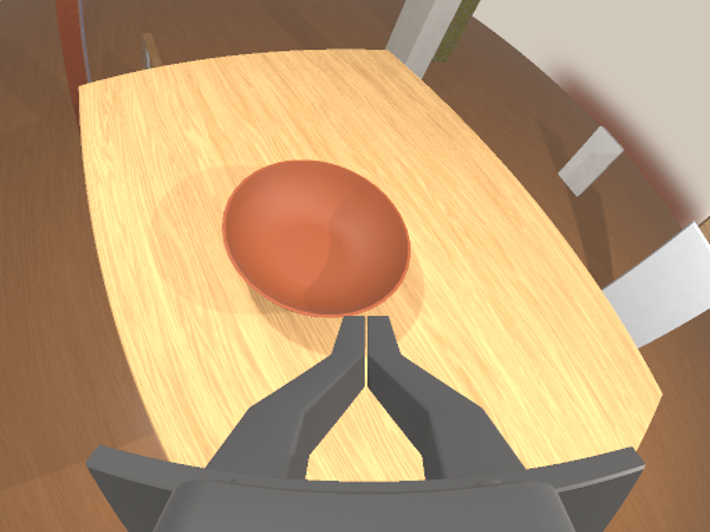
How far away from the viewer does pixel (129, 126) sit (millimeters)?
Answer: It's 408mm away.
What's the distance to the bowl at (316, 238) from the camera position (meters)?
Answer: Its depth is about 0.400m.
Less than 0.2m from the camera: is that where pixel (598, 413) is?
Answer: No.
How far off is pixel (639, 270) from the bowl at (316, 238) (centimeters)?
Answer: Best guess: 156.6cm.
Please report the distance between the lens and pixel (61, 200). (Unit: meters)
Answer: Close to 1.139m.
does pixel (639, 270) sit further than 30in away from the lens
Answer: Yes.
